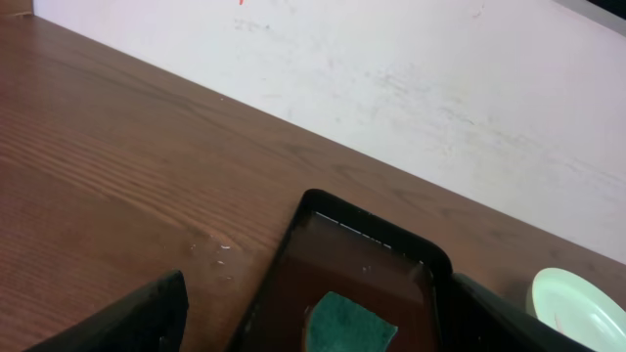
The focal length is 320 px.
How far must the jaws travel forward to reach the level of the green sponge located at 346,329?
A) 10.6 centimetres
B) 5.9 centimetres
A)
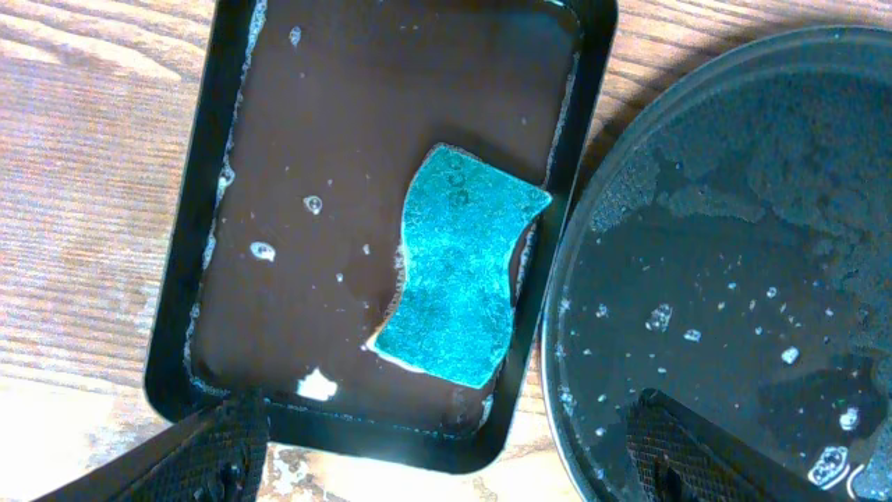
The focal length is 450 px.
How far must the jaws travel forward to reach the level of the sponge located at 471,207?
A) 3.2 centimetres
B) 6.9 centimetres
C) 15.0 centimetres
C)
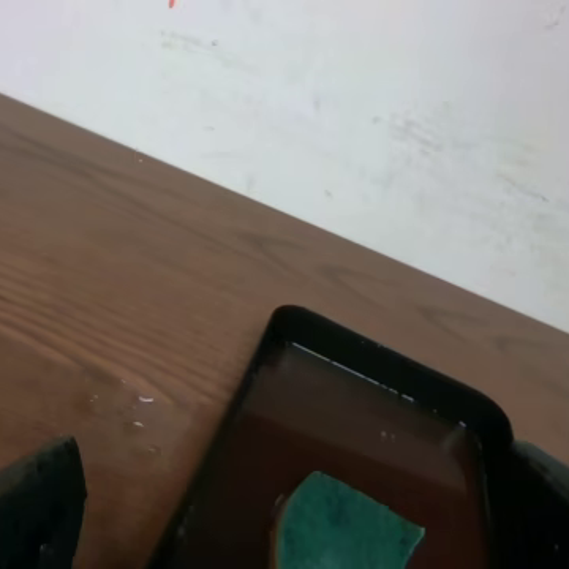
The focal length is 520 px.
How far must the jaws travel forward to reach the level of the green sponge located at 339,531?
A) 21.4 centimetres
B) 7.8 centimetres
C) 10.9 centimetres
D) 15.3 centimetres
C)
